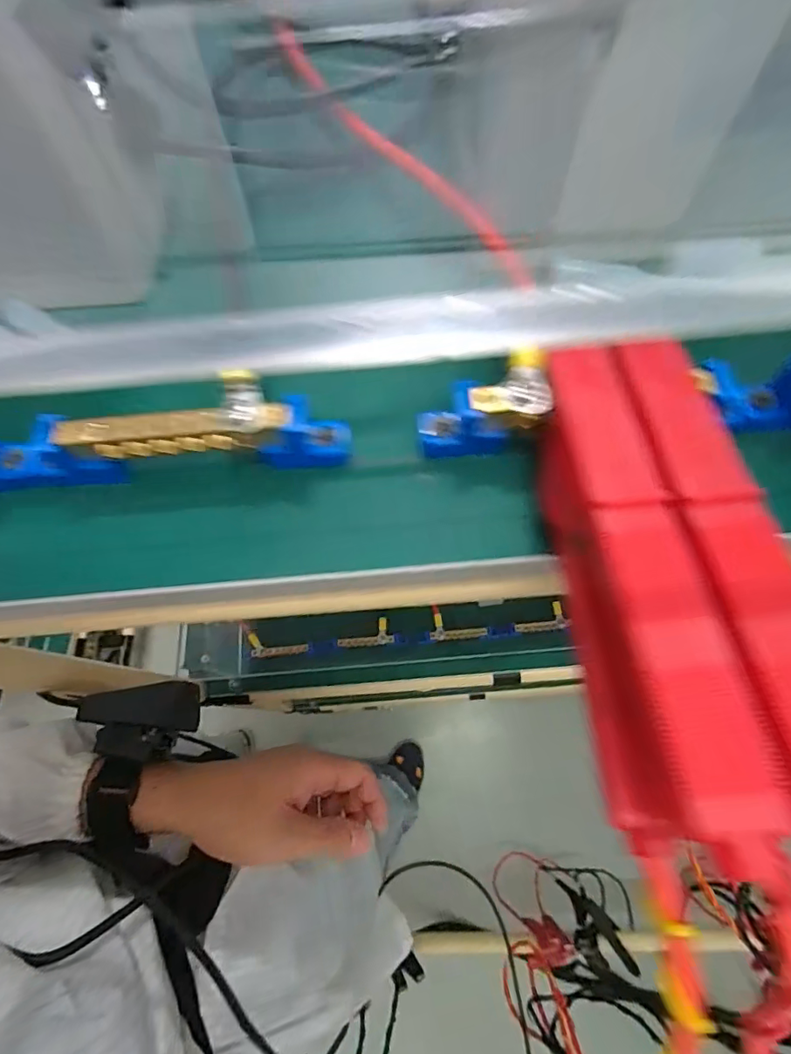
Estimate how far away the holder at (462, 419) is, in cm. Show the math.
Edge pixels: (417, 433), (511, 433)
Actual span ≈ 2.8 cm
Span in the image = 511 - 417 = 94 px
Focal length ≈ 490 px
Depth = focal length * actual span / span in the image = 490 * 2.8 / 94 = 14.6 cm
